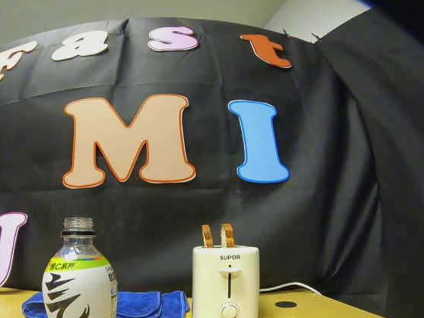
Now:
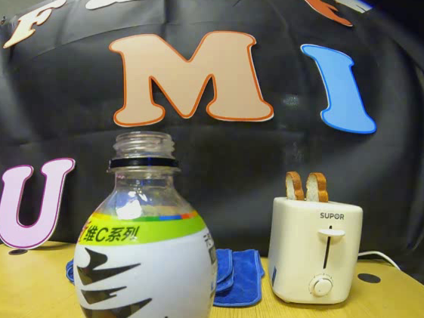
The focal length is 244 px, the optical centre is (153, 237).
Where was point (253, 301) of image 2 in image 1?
out of view
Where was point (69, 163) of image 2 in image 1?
[22, 217]
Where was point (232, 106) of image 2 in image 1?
[160, 170]
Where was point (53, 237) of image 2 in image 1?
[7, 283]
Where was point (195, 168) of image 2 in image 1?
[130, 225]
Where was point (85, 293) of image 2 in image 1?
[49, 298]
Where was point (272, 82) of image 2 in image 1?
[197, 143]
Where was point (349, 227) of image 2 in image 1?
[246, 264]
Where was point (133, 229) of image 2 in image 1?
[71, 266]
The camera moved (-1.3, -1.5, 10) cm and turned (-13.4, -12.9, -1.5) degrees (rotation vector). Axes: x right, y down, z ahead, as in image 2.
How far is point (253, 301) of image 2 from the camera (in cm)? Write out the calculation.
Match in image 1: out of view, so can't triangulate
Depth by eye ≈ 31.7 cm
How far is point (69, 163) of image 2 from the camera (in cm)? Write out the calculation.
Match in image 1: (22, 217)
Lens distortion: too large to triangulate
Depth by eye ≈ 62.2 cm
